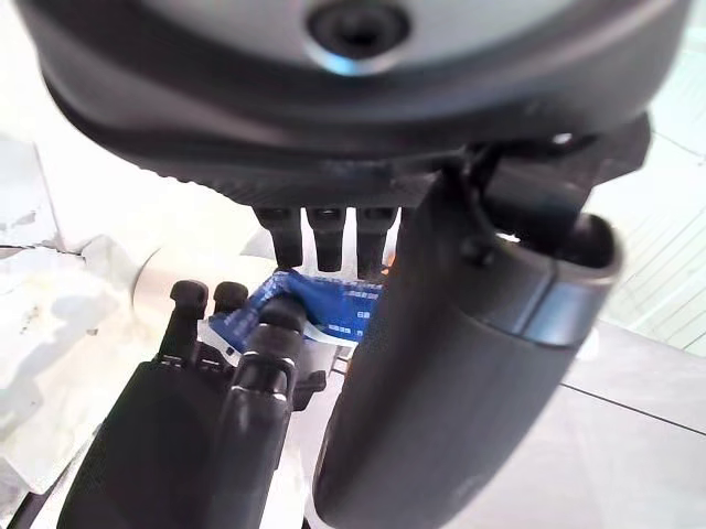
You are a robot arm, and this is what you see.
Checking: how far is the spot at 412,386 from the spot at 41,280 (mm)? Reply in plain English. Just about 229 millimeters.
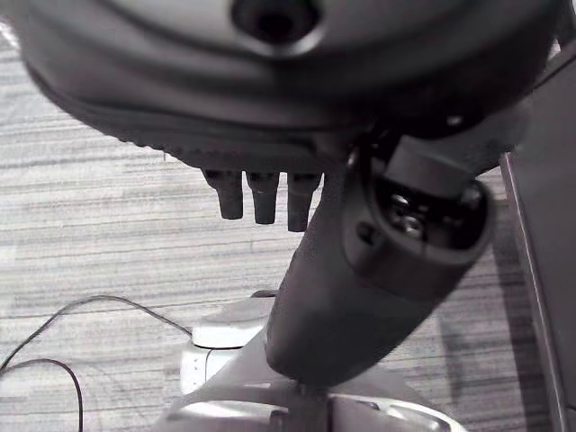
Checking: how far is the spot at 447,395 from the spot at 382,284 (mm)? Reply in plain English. Just about 735 millimeters.
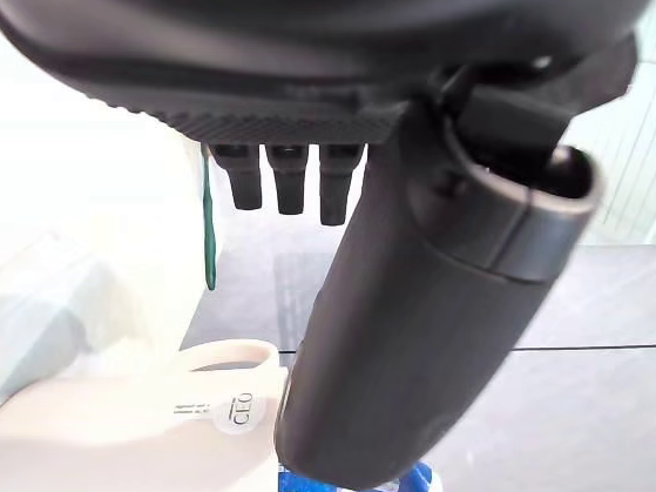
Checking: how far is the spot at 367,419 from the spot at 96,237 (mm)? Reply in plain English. Just about 200 millimeters.
